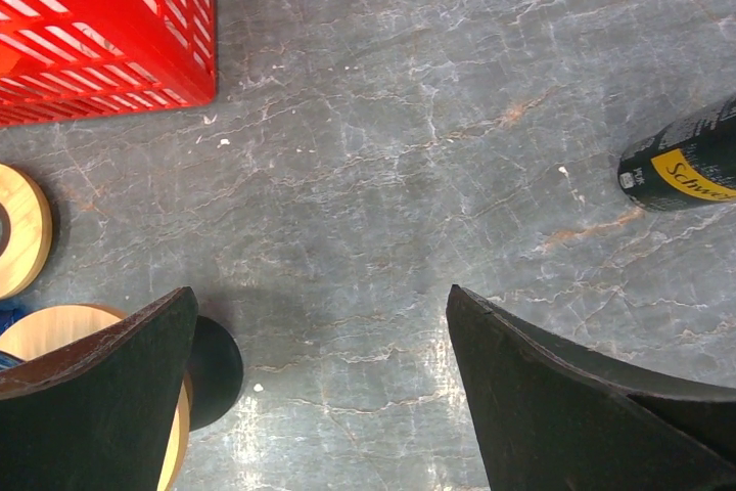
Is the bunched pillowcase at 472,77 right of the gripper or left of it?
I don't see the bunched pillowcase anywhere in the frame.
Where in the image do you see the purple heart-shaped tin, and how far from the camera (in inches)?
The camera can't see the purple heart-shaped tin from here.
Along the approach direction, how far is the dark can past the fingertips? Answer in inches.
I'd say 4.0 inches.
